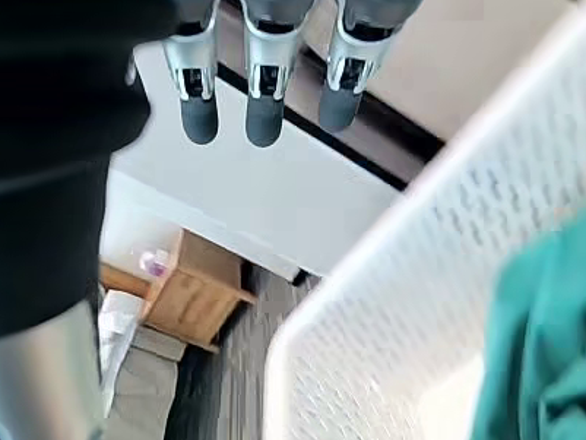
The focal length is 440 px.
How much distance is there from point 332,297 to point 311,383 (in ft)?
0.194

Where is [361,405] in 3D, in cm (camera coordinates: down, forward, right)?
(12.7, 30.3, 4.7)

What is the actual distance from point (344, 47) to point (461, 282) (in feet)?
0.635

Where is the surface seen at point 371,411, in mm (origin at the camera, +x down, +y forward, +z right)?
(132, 305, 54)

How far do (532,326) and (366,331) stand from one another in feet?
0.337

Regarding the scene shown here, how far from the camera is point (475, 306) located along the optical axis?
296mm

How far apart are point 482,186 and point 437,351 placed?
12.4 cm

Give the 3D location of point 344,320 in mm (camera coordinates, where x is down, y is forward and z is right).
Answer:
(70, 306, 34)

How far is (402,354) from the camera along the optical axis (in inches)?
12.42

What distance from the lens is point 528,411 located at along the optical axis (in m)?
0.229

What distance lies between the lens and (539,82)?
0.764 feet

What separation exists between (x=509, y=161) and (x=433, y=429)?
185 millimetres

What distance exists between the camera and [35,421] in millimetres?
61

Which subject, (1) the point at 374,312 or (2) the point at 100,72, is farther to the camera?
(1) the point at 374,312

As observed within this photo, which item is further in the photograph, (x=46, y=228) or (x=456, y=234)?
(x=456, y=234)

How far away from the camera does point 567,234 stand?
0.247m

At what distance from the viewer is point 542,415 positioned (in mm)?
220

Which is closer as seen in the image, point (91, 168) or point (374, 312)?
point (91, 168)

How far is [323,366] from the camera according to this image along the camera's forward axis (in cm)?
30.6

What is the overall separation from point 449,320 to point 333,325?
7.4 centimetres

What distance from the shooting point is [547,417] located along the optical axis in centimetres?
21.7
